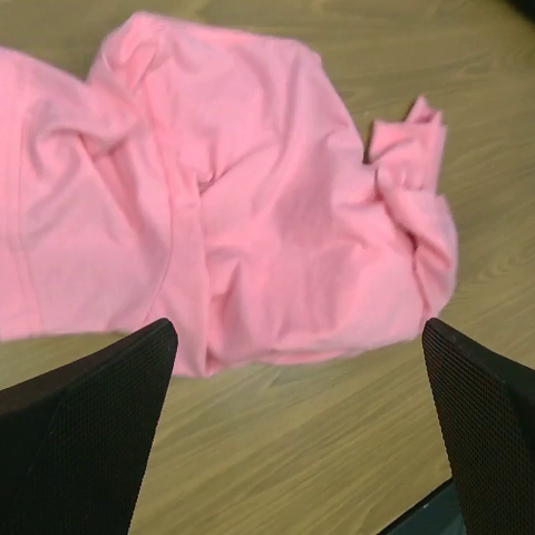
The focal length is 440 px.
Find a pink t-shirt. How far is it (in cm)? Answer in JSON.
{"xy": [192, 186], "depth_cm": 30.7}
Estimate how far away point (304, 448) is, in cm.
36.5
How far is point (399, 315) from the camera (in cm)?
34.9
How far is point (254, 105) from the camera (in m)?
0.332
